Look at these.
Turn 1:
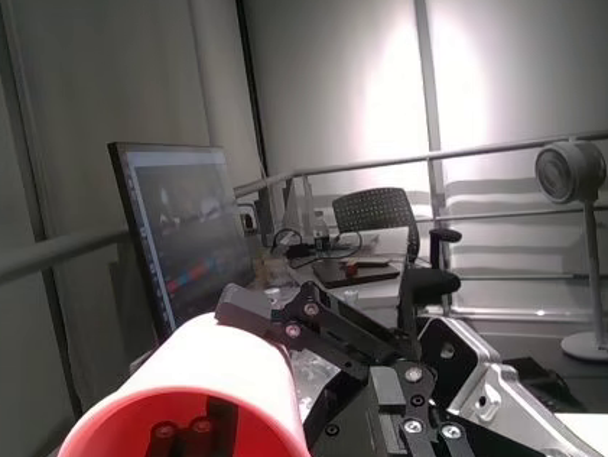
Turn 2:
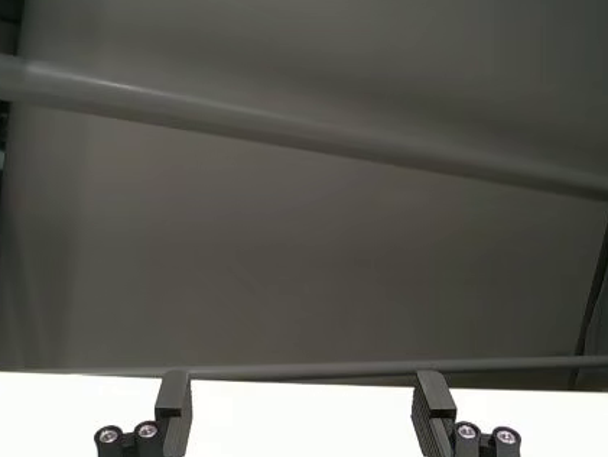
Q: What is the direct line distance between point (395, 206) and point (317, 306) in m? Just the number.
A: 0.24
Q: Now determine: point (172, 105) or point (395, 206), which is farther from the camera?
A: point (395, 206)
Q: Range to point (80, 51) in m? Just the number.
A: 0.79
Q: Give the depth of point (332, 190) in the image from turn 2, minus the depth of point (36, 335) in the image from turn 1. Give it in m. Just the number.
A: -0.21
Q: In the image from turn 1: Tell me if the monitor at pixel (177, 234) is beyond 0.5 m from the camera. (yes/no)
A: Yes
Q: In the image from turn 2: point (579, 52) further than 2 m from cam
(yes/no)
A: No
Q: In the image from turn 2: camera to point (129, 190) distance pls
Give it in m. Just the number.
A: 0.85
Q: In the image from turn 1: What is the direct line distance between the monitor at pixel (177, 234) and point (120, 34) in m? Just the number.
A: 0.96
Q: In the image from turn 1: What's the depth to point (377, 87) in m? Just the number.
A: 3.05
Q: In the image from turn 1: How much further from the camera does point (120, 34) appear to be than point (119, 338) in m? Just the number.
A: 0.26
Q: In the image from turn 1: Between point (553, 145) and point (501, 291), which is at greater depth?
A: point (501, 291)
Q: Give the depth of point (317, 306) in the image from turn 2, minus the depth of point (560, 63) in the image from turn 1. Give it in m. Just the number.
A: -1.72
